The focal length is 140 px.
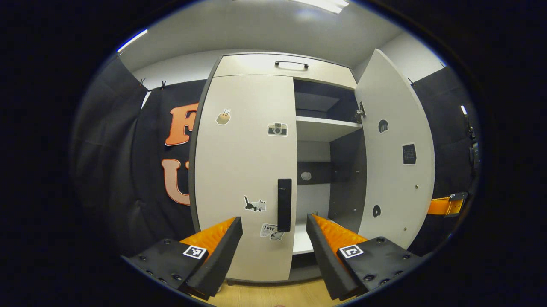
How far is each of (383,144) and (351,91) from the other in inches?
11.06

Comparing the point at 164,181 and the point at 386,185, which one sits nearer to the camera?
the point at 386,185

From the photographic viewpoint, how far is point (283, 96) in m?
0.35

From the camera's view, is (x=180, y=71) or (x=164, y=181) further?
(x=180, y=71)

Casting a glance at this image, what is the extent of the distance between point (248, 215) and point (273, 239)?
0.10 m

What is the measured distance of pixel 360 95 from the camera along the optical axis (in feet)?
1.23

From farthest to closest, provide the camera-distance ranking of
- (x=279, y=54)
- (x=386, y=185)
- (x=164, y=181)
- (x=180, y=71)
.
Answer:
(x=180, y=71) > (x=164, y=181) > (x=279, y=54) > (x=386, y=185)

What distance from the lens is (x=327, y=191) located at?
64.6cm

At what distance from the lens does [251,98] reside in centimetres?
34.5

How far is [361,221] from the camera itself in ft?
1.11

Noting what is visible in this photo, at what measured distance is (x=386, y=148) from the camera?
11.17 inches

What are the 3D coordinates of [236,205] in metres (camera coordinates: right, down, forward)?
(-0.088, 0.140, 0.303)

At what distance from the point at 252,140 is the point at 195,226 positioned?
0.31 meters

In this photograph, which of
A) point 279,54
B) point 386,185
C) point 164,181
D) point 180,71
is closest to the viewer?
point 386,185

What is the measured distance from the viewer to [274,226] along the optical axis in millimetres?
302

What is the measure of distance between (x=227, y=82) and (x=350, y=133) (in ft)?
1.60

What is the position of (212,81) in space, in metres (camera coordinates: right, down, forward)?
(-0.195, -0.269, 0.347)

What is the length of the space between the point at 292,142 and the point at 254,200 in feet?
0.61

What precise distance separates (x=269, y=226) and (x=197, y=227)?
0.20 meters

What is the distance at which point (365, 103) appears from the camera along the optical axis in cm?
35.5

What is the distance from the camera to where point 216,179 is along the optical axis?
307 millimetres

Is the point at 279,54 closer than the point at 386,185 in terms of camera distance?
No

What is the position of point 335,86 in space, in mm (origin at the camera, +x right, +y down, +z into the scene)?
(229, -286, 407)
